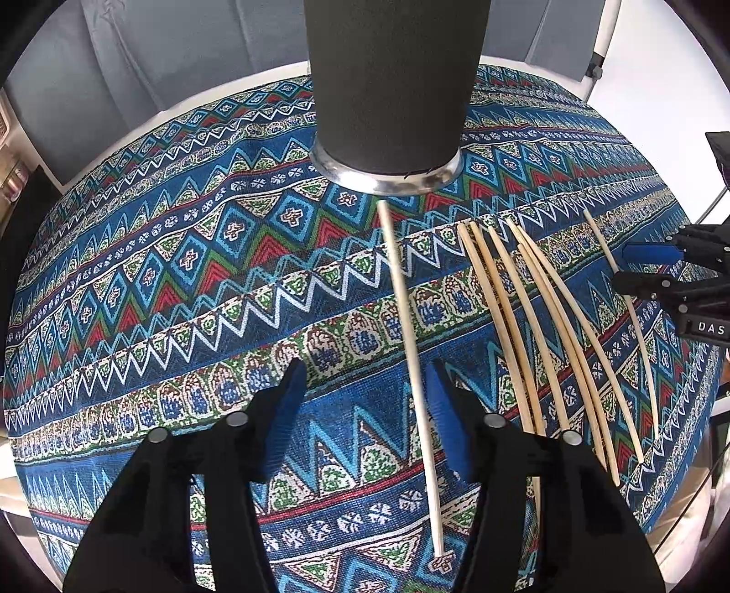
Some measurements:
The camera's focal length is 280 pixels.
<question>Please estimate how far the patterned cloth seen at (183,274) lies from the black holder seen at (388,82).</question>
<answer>16.0 cm</answer>
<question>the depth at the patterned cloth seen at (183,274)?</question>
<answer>14.9 cm</answer>
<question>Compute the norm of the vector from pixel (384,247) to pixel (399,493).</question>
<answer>12.6 cm</answer>
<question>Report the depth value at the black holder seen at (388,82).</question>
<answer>11.0 cm</answer>
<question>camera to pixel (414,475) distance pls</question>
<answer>10.6 cm</answer>
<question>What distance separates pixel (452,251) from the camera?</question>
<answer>15.6 cm</answer>
